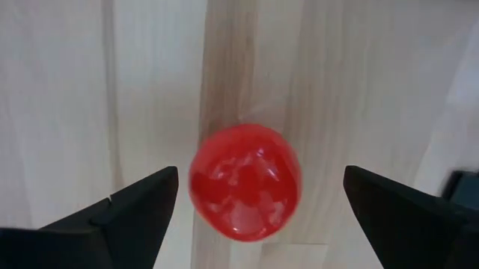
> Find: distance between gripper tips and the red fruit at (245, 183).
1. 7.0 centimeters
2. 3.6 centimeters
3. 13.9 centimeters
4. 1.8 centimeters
4
